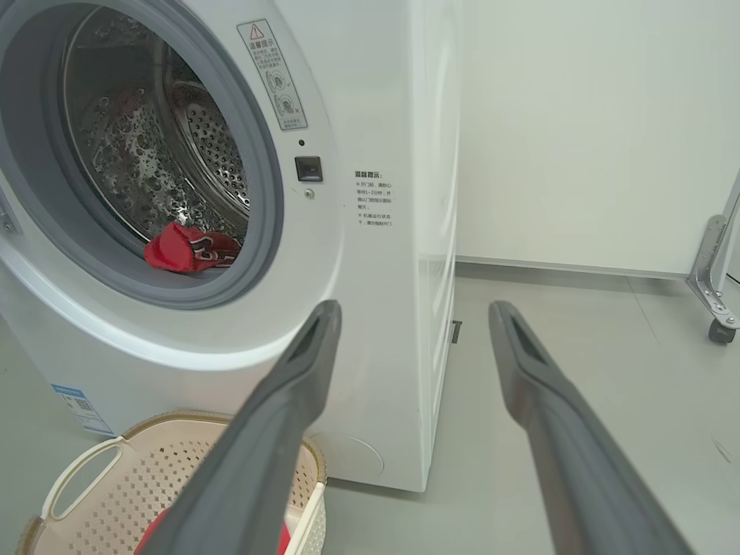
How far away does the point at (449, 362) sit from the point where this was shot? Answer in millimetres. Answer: Close to 722 millimetres.
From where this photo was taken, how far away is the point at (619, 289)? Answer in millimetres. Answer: I'd say 888 millimetres.
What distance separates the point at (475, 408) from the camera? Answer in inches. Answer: Depth: 25 inches.
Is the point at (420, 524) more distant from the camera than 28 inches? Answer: No.
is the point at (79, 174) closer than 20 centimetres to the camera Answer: No.
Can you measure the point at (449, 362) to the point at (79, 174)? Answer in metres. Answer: Approximately 0.63 metres.
